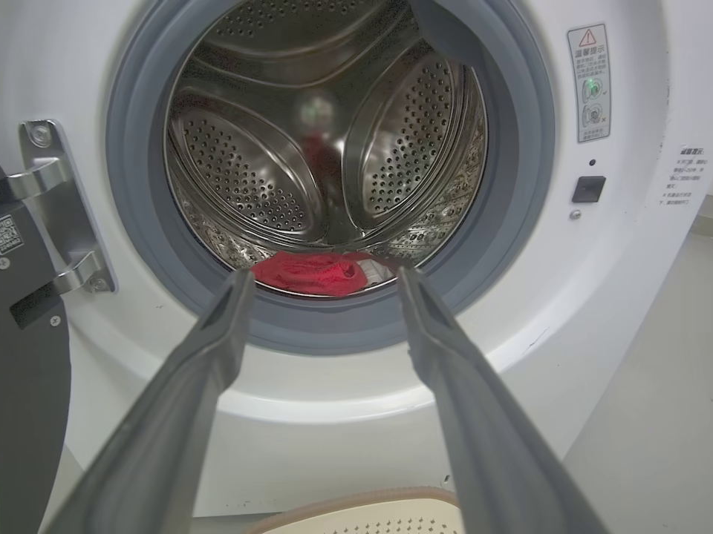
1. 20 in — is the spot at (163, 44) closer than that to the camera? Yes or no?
Yes.
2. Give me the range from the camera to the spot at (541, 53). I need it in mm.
254
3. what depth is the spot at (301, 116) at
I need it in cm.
60.8
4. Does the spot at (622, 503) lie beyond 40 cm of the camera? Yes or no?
Yes.
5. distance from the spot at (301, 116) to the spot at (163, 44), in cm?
40.7
